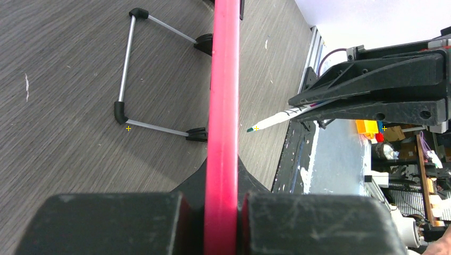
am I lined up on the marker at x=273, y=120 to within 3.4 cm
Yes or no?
No
